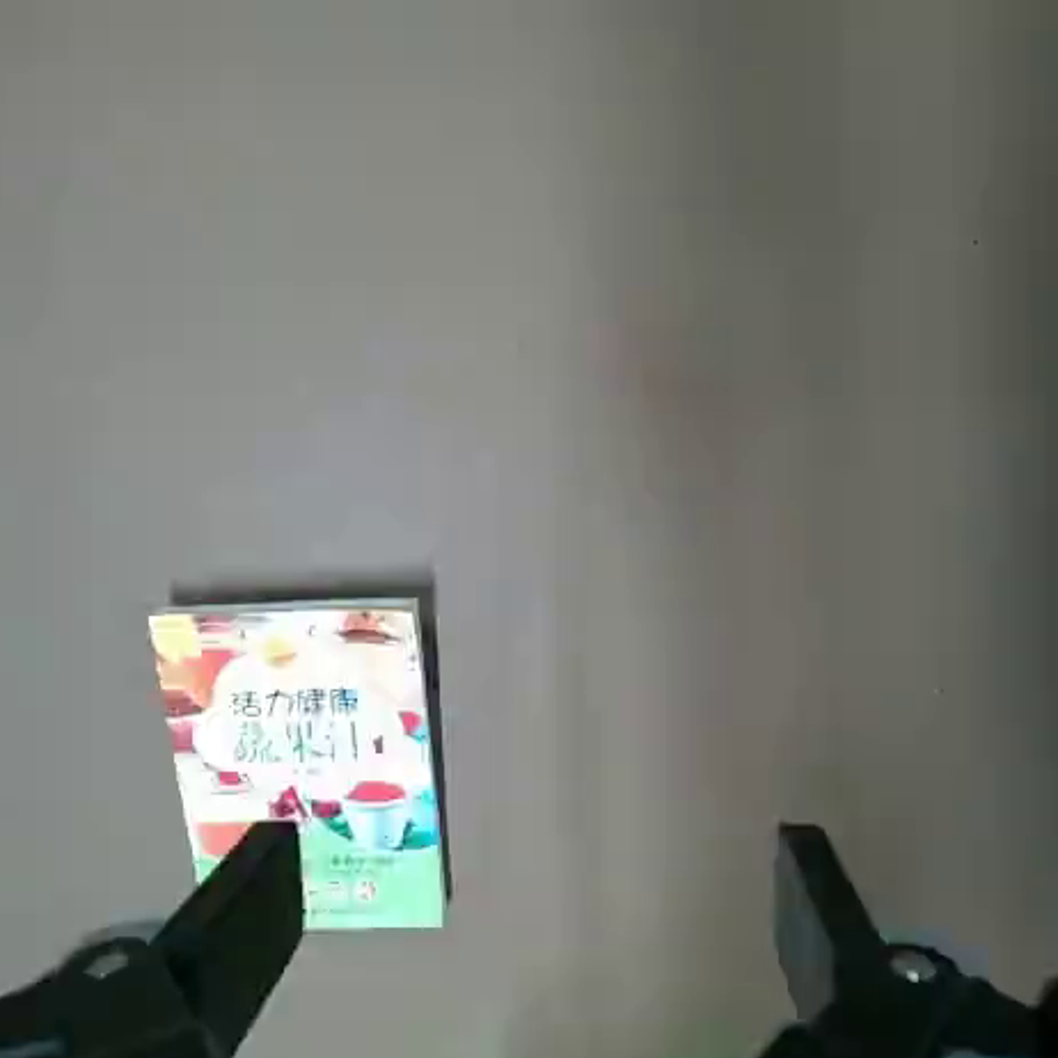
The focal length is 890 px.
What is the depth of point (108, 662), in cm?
59.3
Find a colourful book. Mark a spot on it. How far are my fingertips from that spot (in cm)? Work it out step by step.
Where the fingertips would meet: pixel (543, 843), depth ≈ 15.6 cm
Colourful book: pixel (298, 761), depth ≈ 59.4 cm
Ahead = object depth - fingertip depth = 59.4 - 15.6 = 43.8 cm
Right of the fingertips ≈ -18.7 cm
Down from the fingertips ≈ 8.8 cm
Total distance = √(ahead² + right² + down²) = √(43.8² + (-18.7)² + 8.8²) = 48.4 cm
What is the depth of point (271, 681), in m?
0.575
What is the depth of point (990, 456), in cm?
59.4
